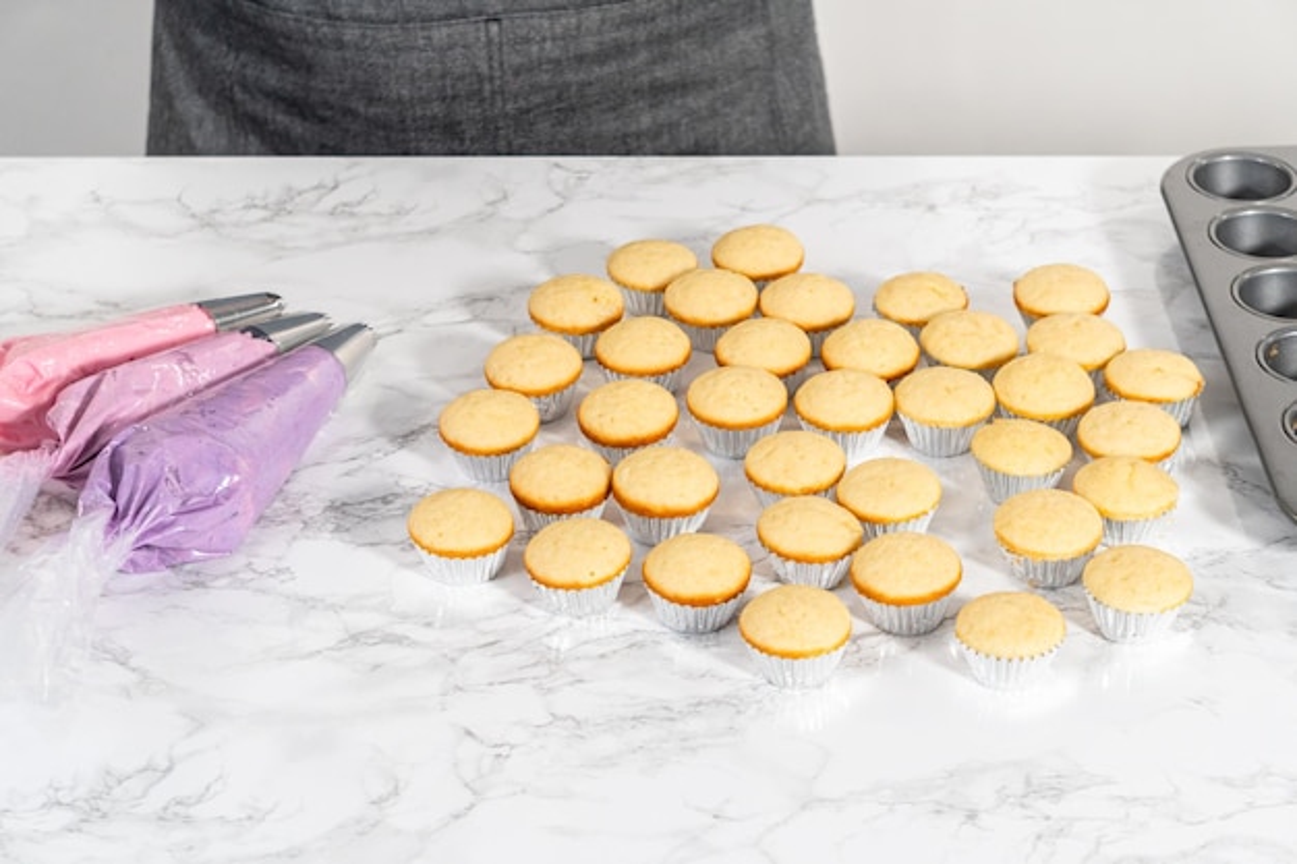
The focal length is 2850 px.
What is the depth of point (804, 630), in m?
1.22
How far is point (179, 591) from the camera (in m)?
1.29
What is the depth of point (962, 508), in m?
1.33
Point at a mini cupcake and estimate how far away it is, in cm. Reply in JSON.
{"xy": [796, 635], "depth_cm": 121.2}
